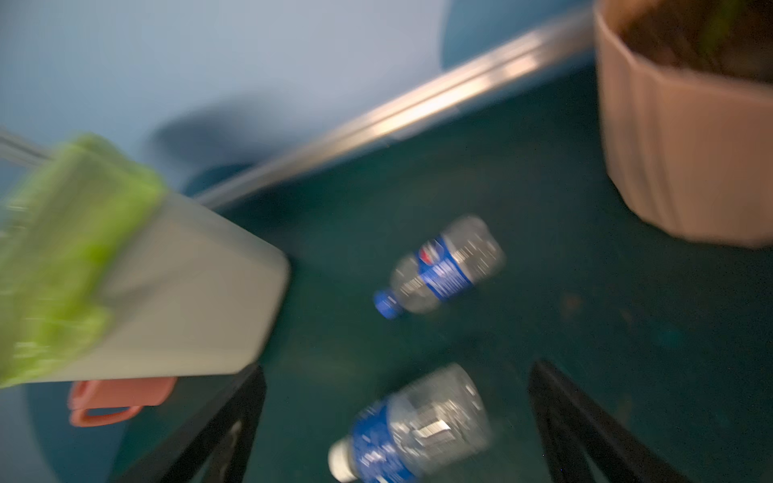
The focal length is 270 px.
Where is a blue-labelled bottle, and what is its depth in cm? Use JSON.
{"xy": [463, 257], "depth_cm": 28.7}
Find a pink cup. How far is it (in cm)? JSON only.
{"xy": [133, 395], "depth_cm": 49.3}
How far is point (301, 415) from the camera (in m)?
0.37
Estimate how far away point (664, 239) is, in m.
0.25
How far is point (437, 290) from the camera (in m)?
0.30
